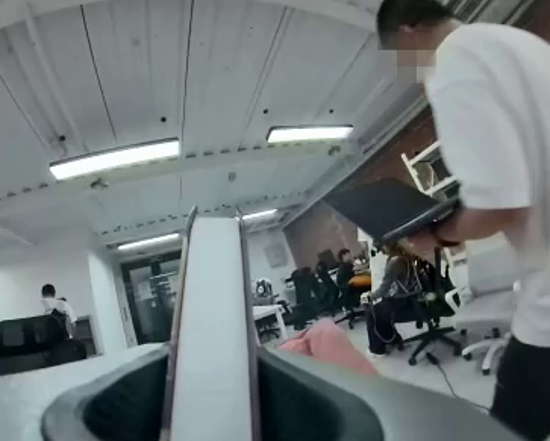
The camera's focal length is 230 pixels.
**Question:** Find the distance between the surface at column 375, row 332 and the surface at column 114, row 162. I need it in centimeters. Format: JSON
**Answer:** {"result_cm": 311.2}

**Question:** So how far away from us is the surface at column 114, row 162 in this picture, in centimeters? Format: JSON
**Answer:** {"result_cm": 175.2}

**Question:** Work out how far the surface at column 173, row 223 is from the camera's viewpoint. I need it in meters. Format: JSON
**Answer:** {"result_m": 4.516}

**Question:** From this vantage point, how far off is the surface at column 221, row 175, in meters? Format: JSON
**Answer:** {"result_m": 3.692}

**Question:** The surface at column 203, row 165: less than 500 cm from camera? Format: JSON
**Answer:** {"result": true}

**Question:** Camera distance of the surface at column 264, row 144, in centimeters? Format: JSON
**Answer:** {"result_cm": 337.0}

